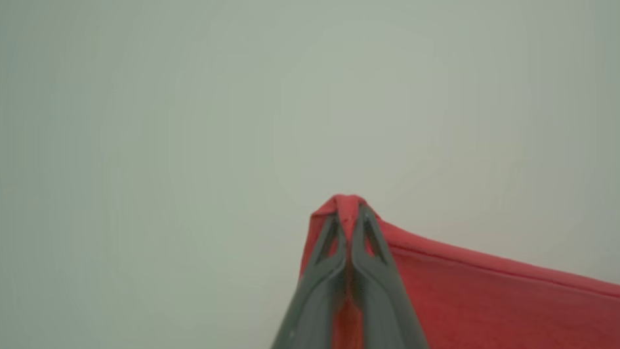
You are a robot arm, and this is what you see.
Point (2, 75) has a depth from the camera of 13 inches.
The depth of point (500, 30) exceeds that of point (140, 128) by 3 inches.
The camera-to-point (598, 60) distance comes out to 17 inches.
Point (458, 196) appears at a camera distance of 16 inches.
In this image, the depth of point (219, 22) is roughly 14 inches.
